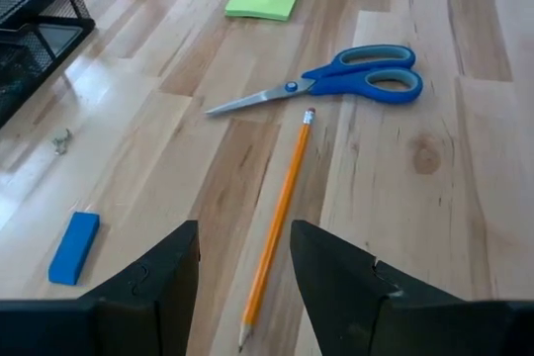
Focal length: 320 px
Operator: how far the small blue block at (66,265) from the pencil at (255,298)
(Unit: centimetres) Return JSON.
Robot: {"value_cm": 12.7}
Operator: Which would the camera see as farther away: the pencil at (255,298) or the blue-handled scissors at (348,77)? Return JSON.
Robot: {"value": "blue-handled scissors"}
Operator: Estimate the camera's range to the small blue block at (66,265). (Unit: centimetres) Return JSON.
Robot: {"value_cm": 21.3}
